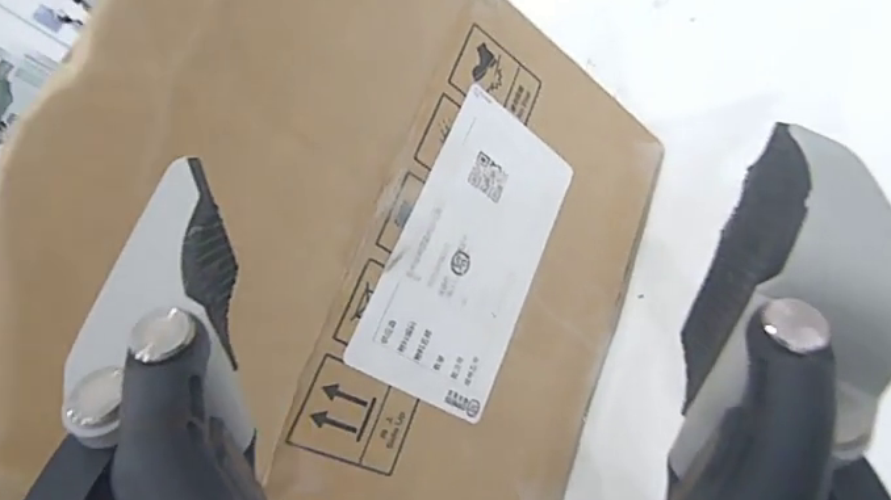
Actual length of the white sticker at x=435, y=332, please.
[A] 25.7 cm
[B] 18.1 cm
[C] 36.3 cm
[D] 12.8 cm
D
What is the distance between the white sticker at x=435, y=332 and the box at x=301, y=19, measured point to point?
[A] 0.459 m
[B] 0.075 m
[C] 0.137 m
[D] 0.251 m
C
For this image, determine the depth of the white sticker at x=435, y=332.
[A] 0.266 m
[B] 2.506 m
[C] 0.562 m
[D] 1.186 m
A
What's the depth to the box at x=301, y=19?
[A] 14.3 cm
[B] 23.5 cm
B
